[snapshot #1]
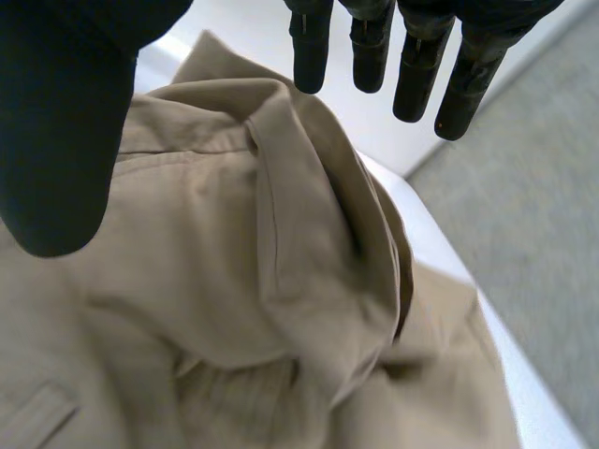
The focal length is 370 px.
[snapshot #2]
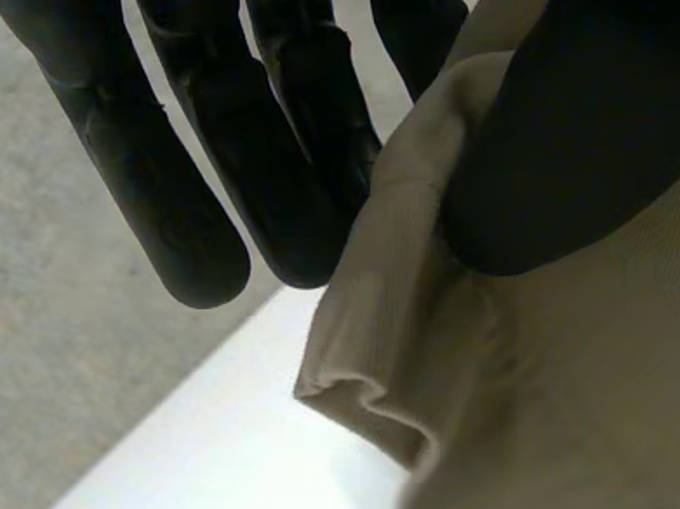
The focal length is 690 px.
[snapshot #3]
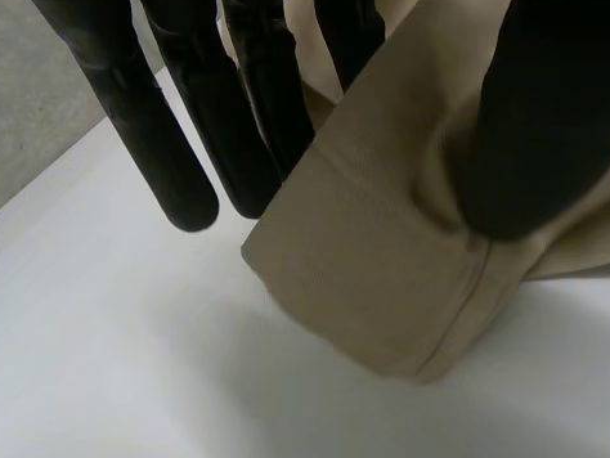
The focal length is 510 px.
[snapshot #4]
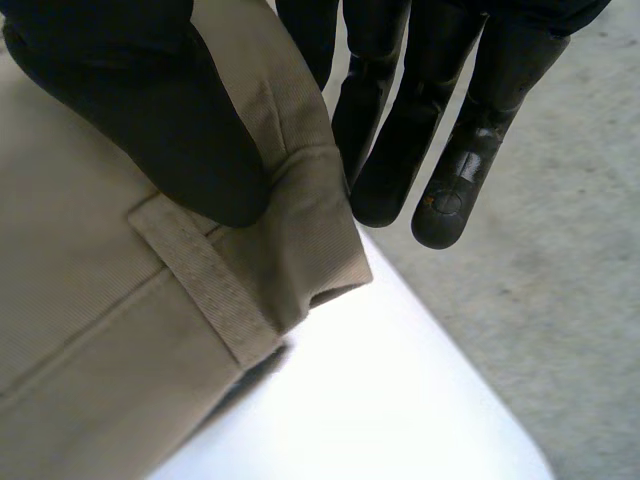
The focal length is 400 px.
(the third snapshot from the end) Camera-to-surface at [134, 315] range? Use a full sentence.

The distance between the camera and the surface at [134, 315] comes out to 23 inches.

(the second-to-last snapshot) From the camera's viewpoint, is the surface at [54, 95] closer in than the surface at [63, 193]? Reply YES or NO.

NO

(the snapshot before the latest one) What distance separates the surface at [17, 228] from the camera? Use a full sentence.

Along the camera's viewing axis, the surface at [17, 228] is 20 inches out.

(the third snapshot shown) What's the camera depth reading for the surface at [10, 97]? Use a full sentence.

From the lens, the surface at [10, 97] is about 22 inches away.

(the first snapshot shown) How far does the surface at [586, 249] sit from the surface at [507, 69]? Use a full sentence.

The distance from the surface at [507, 69] to the surface at [586, 249] is 17 inches.

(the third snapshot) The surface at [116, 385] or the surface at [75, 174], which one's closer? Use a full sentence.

Looking at the surface at [75, 174] and the surface at [116, 385], what sits nearer the lens is the surface at [116, 385].

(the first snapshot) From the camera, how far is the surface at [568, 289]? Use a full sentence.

The depth of the surface at [568, 289] is 24 inches.

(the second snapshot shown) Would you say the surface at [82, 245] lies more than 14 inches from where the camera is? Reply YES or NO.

YES

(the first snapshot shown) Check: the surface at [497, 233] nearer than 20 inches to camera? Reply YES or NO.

NO

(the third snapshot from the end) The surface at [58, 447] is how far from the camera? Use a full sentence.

As far as I can tell, the surface at [58, 447] is 23 inches from the camera.

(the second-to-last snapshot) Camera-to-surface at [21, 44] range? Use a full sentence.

The estimated depth of the surface at [21, 44] from the camera is 22 inches.

